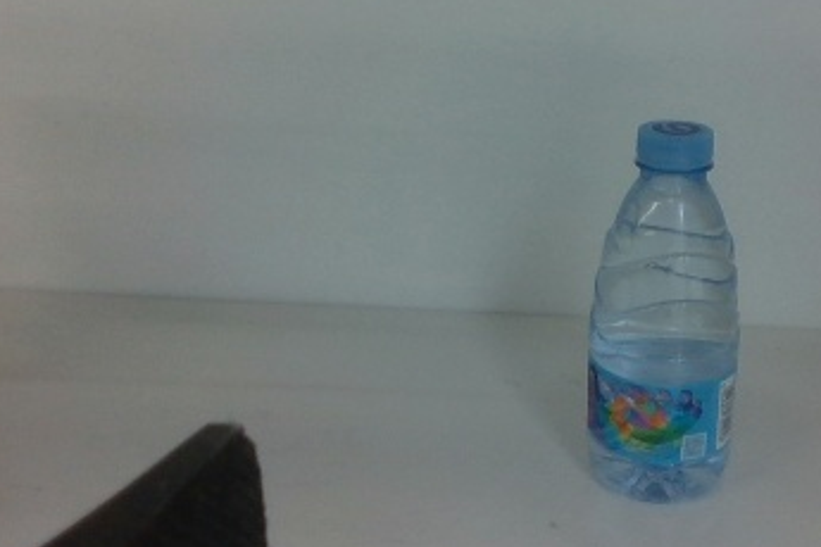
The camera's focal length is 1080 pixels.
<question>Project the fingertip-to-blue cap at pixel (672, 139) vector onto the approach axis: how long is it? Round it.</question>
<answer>0.32 m.</answer>
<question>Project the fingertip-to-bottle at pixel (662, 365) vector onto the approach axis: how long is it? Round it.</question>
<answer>0.31 m.</answer>
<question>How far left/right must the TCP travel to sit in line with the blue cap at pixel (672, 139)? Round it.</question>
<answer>Right 0.05 m.</answer>
